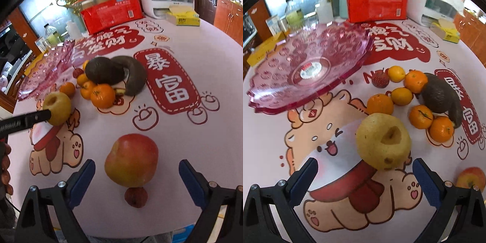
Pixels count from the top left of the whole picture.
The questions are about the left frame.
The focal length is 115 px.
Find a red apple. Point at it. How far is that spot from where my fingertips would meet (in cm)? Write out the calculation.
Where the fingertips would meet: at (138, 160), depth ≈ 12.9 cm
Red apple: at (132, 160), depth ≈ 11.3 cm
Forward = object depth - fingertip depth = 11.3 - 12.9 = -1.6 cm
Right of the fingertips ≈ -0.6 cm
Down from the fingertips ≈ -0.4 cm
Total distance = sqrt(forward^2 + right^2 + down^2) = sqrt((-1.6)^2 + (-0.6)^2 + (-0.4)^2) = 1.8 cm
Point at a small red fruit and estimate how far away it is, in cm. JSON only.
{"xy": [136, 197], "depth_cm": 12.8}
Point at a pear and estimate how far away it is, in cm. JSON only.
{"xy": [57, 108], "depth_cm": 17.1}
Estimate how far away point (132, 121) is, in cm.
19.1
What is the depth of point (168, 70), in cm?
22.0
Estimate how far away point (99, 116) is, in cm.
20.5
